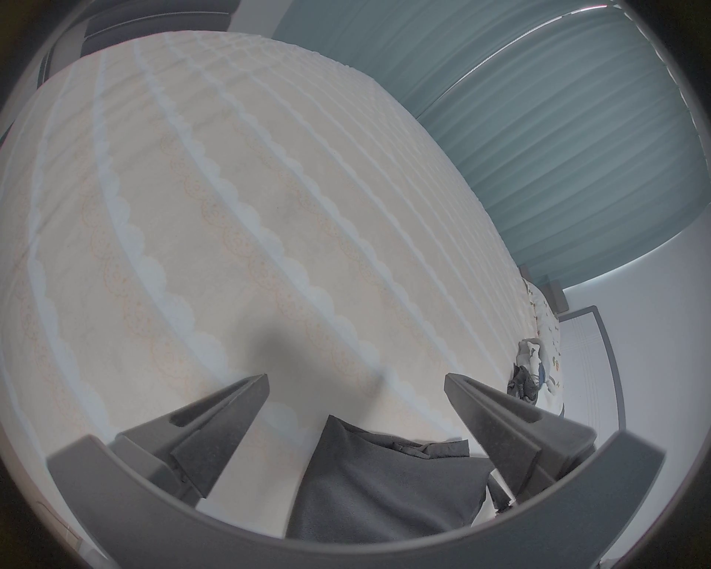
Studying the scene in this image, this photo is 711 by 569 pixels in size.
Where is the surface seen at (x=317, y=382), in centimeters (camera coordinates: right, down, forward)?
(-2.5, 6.6, 12.0)

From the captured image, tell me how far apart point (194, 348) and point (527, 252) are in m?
1.773

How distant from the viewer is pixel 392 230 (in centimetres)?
22.8

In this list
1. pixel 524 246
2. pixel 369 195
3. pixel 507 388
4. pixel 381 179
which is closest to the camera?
pixel 369 195

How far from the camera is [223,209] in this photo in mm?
117

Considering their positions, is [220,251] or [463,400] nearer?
[463,400]

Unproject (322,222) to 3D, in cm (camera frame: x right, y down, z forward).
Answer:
(-2.9, -5.6, 16.7)

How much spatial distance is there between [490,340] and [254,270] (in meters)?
0.401

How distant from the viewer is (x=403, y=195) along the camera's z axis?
0.939 feet

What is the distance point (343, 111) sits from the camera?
0.957ft

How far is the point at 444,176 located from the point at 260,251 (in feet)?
2.146

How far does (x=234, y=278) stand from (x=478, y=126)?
4.884ft

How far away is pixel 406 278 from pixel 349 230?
0.270ft

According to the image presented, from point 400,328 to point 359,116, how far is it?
0.428 metres

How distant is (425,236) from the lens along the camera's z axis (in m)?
0.278

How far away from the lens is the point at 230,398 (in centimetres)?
6.2

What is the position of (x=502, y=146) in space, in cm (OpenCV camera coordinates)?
(91.8, -86.5, 84.1)

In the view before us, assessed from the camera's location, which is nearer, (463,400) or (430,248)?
(463,400)

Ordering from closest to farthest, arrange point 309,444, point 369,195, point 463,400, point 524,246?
point 463,400
point 309,444
point 369,195
point 524,246

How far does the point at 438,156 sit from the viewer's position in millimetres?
640

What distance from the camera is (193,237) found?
0.100 meters

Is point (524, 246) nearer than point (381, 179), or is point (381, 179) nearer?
point (381, 179)

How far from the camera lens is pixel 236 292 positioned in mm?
108
